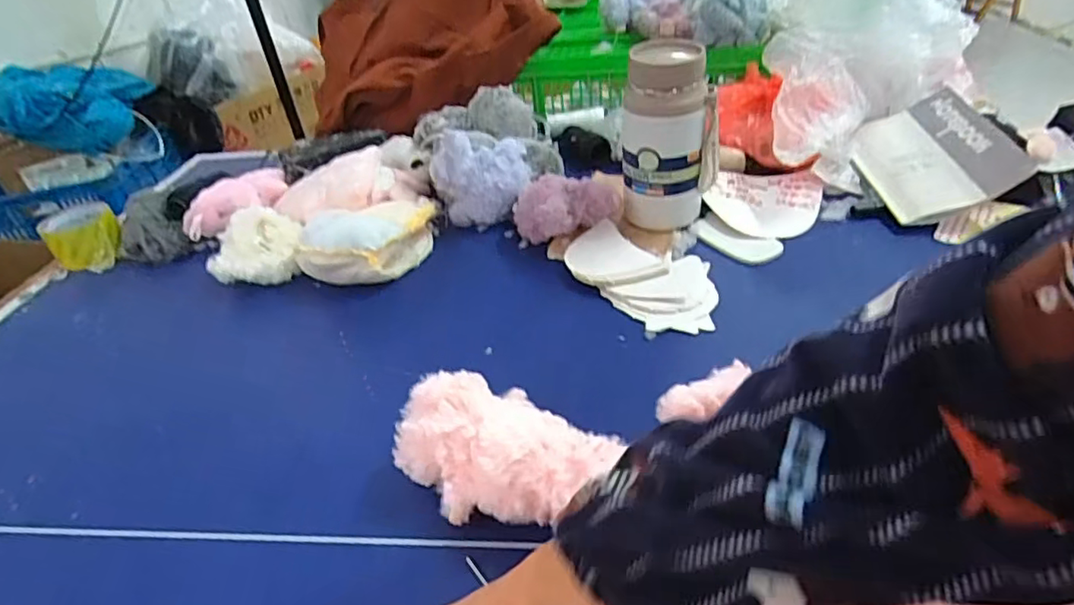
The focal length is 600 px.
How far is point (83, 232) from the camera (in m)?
0.801
